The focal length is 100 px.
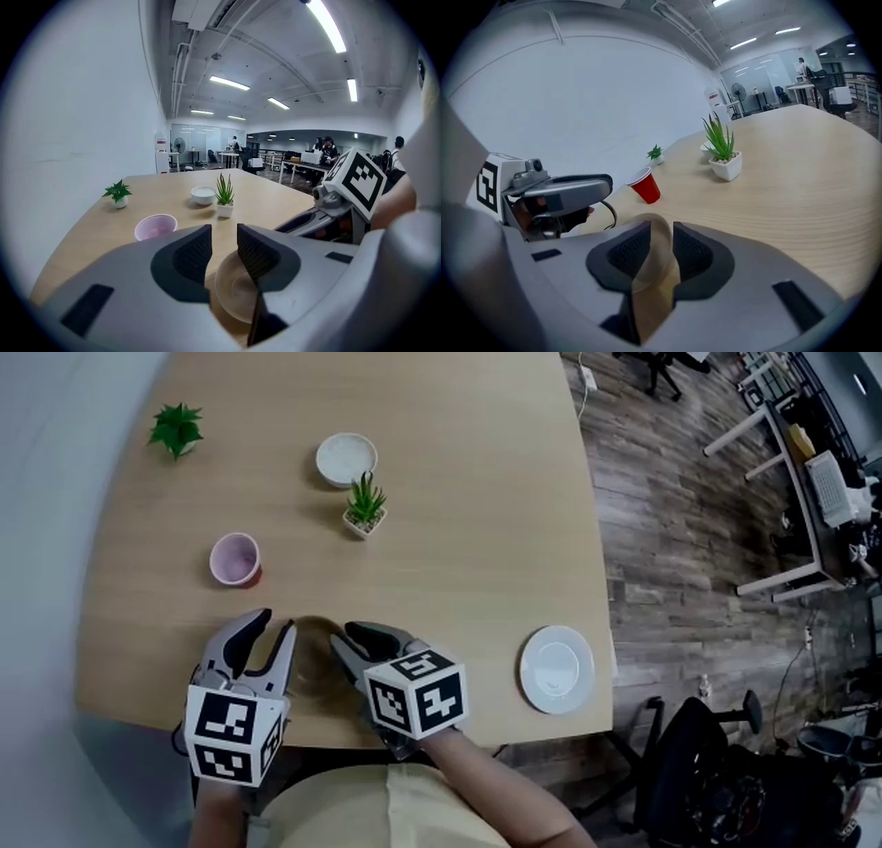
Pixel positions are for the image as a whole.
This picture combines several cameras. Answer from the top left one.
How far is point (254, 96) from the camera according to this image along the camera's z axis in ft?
13.308

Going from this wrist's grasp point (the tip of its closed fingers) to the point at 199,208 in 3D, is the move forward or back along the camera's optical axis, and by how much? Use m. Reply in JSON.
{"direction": "forward", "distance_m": 0.241}

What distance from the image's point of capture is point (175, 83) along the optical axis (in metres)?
2.074

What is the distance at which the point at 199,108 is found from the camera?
5023mm

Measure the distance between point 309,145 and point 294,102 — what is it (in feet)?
6.999

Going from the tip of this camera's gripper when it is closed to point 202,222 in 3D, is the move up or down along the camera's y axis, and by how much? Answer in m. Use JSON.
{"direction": "down", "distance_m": 0.084}

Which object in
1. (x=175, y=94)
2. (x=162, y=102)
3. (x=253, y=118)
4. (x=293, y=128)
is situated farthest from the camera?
(x=253, y=118)

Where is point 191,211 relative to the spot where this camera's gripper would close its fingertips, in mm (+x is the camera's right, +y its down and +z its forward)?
(-114, 71, 217)

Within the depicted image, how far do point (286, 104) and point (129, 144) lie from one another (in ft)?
19.573

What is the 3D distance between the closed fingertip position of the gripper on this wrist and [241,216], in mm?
224

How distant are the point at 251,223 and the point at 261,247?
0.249 meters

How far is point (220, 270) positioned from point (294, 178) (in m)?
4.444

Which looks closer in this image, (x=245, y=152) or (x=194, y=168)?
(x=245, y=152)

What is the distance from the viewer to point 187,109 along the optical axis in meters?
4.935

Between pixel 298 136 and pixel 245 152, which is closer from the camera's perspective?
pixel 245 152

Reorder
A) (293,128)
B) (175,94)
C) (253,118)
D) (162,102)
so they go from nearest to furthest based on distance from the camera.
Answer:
(175,94) → (162,102) → (293,128) → (253,118)

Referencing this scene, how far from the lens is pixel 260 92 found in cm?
374.4

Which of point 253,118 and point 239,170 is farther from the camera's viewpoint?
point 253,118

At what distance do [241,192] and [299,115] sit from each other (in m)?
5.423

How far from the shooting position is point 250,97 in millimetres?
4301

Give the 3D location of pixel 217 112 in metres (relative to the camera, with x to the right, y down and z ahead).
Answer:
(-0.319, -3.657, 5.432)

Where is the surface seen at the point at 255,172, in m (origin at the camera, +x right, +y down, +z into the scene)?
(0.922, -0.078, 2.880)

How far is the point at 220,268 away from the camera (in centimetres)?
15.4

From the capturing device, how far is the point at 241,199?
1.403 feet

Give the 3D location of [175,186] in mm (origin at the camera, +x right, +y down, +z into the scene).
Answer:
(-254, 64, 532)

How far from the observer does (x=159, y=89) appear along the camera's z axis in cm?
201.4

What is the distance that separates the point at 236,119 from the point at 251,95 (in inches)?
74.36
